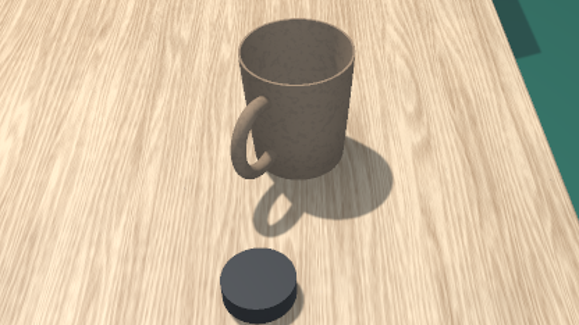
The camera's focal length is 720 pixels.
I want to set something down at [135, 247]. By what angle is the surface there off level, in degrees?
0
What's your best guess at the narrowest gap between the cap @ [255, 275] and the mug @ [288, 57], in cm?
5.0
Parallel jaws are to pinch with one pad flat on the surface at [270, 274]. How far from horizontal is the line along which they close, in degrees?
90
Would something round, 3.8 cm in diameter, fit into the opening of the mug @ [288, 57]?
yes
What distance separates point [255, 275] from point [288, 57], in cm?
17.2
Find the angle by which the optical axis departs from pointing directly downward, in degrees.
46
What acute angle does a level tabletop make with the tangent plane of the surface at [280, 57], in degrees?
86
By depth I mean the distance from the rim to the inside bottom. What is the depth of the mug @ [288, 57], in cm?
8.5
